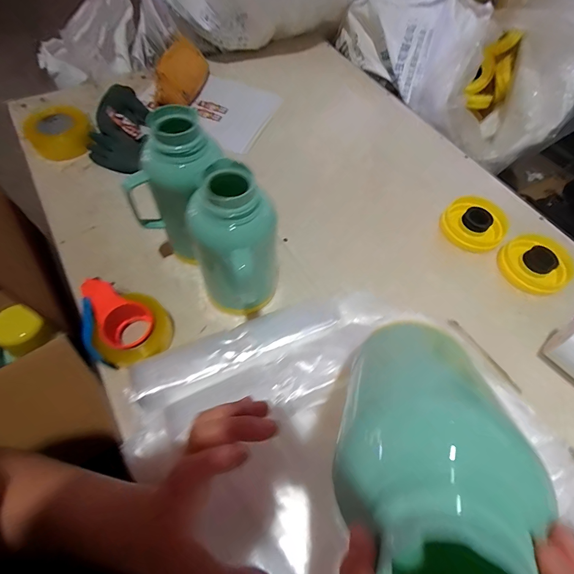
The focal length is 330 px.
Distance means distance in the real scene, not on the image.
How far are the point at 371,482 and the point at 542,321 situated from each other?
63.7 cm

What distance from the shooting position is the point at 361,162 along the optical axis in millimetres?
859

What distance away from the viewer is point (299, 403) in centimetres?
47.1

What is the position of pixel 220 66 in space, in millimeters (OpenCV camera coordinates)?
(-208, -683, 1031)

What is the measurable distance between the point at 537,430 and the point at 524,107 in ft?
3.613

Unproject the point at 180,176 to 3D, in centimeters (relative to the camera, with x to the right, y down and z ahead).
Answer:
(-16.4, -17.0, 50.9)

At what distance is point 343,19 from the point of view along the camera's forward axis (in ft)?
3.596

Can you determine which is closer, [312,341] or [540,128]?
[312,341]

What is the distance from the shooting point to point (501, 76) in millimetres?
1192

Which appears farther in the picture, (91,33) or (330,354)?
(91,33)

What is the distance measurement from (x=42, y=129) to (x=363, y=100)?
0.855 meters

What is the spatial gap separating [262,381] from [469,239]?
552 mm

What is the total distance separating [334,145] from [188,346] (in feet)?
2.105

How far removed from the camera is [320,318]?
21.65 inches

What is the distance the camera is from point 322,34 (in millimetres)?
1110

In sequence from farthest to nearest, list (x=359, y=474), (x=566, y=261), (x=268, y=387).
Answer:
1. (x=566, y=261)
2. (x=268, y=387)
3. (x=359, y=474)

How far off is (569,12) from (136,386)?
1.541m

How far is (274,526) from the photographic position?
0.414 m

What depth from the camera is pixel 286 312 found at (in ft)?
1.828

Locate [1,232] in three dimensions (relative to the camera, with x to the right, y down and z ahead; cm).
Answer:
(-71.7, -13.7, 83.4)

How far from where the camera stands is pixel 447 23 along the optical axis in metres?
0.930

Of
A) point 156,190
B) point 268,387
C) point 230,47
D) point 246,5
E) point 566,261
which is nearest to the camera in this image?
point 268,387
